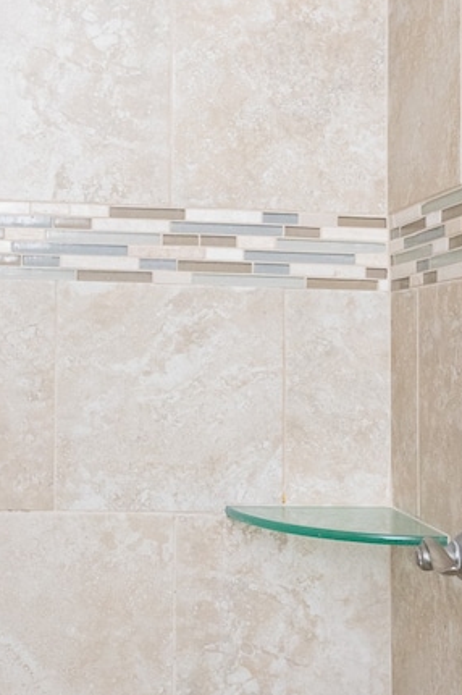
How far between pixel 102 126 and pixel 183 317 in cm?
30

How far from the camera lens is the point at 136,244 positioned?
1471 mm

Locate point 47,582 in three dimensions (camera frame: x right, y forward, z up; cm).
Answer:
(-26, 144, -34)

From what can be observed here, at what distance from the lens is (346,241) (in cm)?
152

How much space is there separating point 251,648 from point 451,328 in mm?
561

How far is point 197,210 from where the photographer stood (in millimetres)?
1487

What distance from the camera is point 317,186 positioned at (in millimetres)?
1516

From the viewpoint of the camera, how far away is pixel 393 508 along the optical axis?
151 cm

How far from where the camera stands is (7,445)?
1.44 m

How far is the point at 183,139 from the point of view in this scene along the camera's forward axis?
1480 millimetres

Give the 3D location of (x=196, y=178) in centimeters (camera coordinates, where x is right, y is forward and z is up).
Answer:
(-5, 149, 25)

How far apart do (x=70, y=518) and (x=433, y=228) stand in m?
0.64

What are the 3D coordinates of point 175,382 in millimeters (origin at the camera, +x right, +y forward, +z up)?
(-82, 1480, -50)

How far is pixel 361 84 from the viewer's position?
152cm

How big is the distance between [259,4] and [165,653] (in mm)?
954

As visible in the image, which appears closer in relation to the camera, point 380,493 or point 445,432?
point 445,432

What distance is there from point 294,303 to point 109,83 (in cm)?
42

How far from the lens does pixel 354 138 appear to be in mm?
1523

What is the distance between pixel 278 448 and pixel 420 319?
29cm
